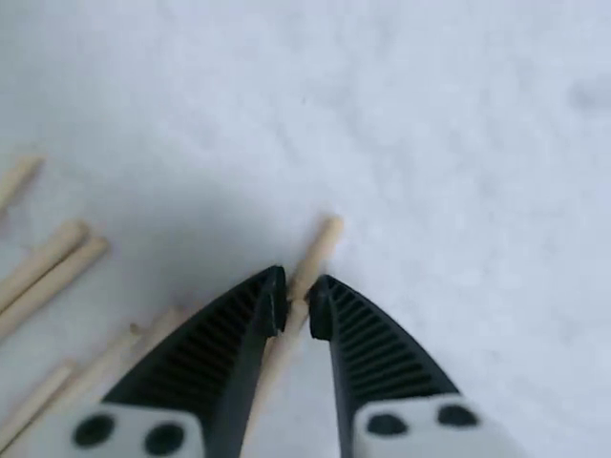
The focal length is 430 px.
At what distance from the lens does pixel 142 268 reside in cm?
12.6

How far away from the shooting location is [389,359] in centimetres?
9.7

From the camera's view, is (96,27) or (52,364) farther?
(52,364)

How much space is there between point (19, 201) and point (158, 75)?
5.2cm

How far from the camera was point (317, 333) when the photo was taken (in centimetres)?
11.9

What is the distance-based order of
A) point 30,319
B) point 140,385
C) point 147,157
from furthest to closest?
point 30,319
point 147,157
point 140,385

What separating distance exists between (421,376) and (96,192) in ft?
0.301

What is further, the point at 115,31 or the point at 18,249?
the point at 18,249

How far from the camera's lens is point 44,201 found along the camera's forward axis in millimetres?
113

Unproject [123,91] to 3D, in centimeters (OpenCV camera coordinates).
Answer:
(-4.4, -3.2, 10.0)

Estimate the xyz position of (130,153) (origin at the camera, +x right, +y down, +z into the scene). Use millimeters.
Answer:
(-46, -19, 108)

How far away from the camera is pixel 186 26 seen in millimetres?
94

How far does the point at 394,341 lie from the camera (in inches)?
4.00

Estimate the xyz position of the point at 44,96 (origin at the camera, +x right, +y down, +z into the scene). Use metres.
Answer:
(-0.062, -0.030, 0.099)

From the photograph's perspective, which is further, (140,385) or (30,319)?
(30,319)

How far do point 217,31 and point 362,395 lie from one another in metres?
0.084

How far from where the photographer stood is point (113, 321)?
133 millimetres

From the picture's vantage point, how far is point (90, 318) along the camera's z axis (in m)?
0.132

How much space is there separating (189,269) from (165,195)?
0.081 feet

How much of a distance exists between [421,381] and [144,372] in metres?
0.058

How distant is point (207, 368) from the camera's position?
0.091m

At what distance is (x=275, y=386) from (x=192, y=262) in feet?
0.170

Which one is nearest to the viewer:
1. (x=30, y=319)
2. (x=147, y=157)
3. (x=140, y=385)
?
(x=140, y=385)
